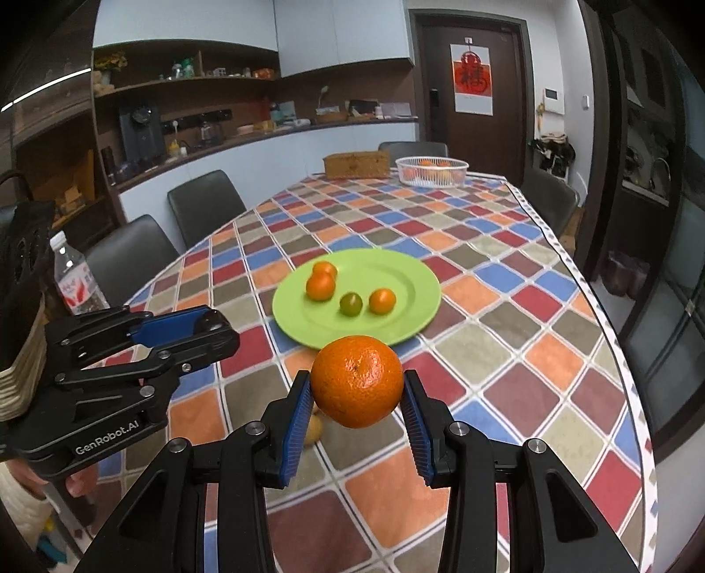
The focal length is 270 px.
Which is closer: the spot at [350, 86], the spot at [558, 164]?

spot at [558, 164]

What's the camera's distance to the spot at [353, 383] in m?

0.101

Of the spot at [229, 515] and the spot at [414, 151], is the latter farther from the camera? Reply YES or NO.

YES

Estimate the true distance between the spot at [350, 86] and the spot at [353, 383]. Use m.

2.415

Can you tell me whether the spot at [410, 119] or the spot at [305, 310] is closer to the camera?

spot at [305, 310]

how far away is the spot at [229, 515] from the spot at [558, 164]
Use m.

2.272

